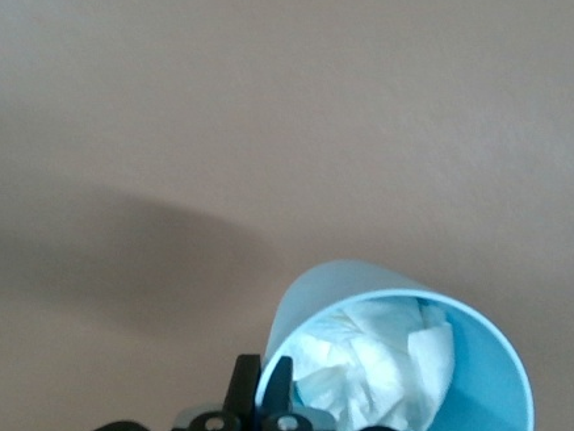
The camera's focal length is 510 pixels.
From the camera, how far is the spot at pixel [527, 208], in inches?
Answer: about 12.9in
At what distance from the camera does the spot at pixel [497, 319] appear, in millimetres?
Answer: about 338mm
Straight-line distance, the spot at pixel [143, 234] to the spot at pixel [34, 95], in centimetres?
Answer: about 9.7cm
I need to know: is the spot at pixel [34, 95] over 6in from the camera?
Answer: yes
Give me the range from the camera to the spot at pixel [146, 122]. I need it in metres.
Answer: about 0.291m
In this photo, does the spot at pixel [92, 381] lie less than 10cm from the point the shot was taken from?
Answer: no
